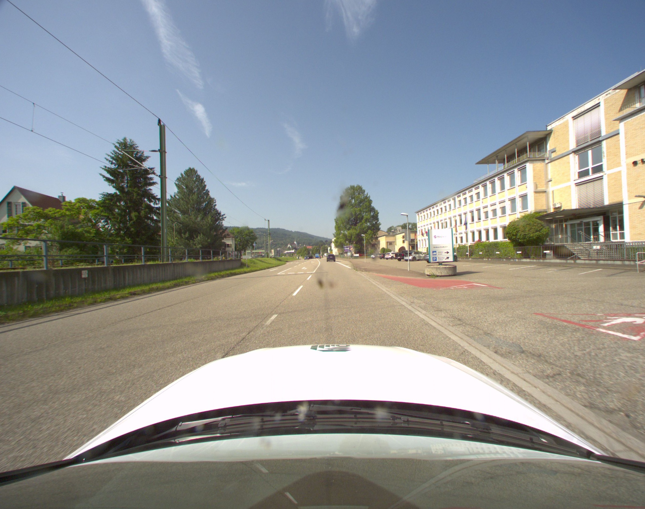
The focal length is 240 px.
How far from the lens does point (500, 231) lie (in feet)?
110

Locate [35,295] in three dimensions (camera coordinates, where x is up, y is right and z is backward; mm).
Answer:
(-1301, -9102, -7535)

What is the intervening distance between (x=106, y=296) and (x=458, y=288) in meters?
13.3

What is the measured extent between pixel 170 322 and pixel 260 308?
2.23 meters

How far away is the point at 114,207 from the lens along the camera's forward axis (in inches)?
1228

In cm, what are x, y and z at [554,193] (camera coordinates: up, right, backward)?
(676, 2618, -2783)

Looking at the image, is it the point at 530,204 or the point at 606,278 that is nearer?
the point at 606,278

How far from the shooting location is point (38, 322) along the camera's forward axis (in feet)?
19.4

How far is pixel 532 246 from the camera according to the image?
25418 millimetres

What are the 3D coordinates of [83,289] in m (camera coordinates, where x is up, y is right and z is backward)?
(-1.38, -9.28, -9.18)

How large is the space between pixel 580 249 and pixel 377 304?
2517 cm

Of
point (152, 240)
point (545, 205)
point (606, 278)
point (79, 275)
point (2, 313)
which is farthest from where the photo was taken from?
point (152, 240)

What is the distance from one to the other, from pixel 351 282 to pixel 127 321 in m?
9.53

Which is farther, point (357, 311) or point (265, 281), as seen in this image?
point (265, 281)

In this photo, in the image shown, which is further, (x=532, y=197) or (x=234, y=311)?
(x=532, y=197)

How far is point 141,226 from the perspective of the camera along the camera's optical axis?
109 ft

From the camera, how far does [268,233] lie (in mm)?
63621

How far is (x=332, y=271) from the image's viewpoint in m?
22.5

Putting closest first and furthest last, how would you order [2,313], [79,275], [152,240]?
[2,313] → [79,275] → [152,240]

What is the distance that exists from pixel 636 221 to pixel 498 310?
80.7 ft

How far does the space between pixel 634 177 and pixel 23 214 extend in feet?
214

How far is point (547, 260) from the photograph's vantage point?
2078cm

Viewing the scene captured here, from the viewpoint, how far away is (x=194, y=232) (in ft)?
190
